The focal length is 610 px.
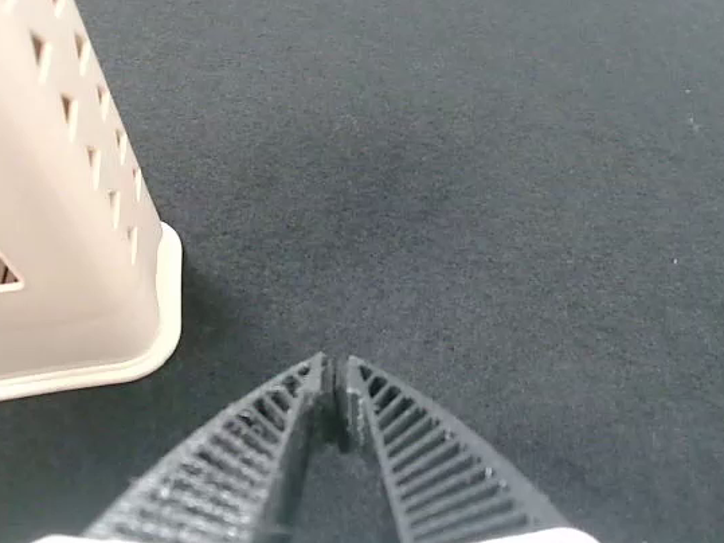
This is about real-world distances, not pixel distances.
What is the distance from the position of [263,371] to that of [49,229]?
0.286 ft

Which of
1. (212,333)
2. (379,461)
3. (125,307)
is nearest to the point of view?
(379,461)

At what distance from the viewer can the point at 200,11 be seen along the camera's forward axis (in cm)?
34.0

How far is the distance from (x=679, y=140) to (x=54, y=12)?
249mm

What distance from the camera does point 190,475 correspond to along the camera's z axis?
0.320ft

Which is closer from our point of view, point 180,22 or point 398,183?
point 398,183

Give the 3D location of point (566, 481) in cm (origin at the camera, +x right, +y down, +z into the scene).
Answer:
(6.1, 6.3, 18.3)

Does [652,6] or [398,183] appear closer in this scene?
[398,183]

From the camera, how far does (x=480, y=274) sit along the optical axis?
229mm

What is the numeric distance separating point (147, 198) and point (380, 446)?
0.447 feet

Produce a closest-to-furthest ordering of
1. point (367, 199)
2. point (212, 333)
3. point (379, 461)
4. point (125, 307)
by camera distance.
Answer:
1. point (379, 461)
2. point (125, 307)
3. point (212, 333)
4. point (367, 199)

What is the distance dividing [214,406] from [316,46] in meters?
0.202

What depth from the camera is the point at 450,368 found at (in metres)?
0.206

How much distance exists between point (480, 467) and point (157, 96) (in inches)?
10.24

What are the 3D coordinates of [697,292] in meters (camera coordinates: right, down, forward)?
(0.123, 0.008, 0.222)

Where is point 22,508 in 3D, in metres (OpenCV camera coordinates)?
(-0.101, 0.071, 0.184)

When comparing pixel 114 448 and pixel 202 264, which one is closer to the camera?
pixel 114 448

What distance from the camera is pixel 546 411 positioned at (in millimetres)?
196

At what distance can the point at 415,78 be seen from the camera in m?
0.301

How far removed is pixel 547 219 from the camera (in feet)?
0.802

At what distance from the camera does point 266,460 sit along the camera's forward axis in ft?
0.335

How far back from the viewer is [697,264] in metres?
0.229

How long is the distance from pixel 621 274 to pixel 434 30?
0.172 m
